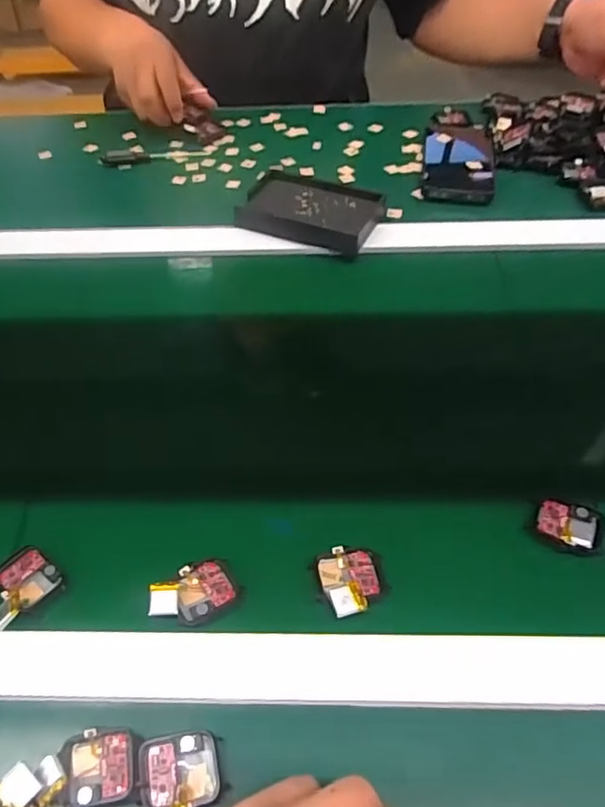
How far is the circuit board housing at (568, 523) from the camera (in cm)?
39.0
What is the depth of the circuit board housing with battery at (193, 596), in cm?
36.8
